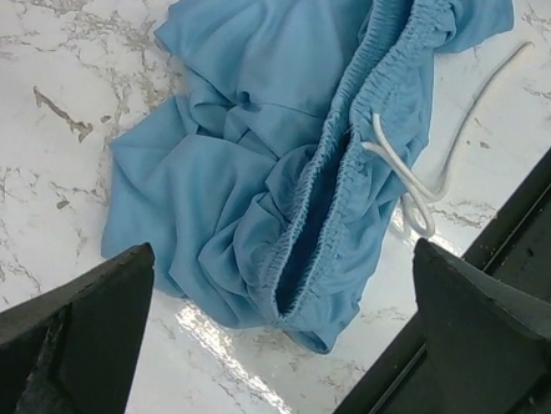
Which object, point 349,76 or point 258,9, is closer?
point 349,76

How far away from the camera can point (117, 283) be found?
0.119 metres

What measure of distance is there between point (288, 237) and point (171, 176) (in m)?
0.110

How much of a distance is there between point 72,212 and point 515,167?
1.260 feet

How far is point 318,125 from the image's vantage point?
14.92 inches

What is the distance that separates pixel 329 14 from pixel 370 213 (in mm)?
165

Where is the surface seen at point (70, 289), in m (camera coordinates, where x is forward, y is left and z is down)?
(0.107, 0.044, 0.018)

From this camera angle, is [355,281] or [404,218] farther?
[404,218]

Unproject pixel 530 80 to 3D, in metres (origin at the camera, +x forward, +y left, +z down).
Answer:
(0.437, -0.234, -0.116)

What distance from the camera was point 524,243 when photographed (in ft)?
1.384

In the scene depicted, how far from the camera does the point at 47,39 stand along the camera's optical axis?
418mm

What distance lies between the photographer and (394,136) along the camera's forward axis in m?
0.376

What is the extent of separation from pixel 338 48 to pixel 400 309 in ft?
0.729

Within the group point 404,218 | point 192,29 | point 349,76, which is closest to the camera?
point 349,76

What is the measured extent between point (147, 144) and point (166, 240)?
8.2 cm

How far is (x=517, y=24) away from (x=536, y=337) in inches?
17.77

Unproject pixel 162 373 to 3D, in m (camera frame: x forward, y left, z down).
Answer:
(0.397, 0.090, 0.134)

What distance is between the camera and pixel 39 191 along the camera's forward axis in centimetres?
40.5

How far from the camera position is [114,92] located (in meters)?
0.416

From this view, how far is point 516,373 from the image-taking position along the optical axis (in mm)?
81

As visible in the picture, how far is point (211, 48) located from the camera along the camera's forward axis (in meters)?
0.391

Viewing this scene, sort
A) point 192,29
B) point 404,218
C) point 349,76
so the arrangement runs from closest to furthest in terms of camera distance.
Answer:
point 349,76, point 192,29, point 404,218

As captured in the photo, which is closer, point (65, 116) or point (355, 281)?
point (355, 281)
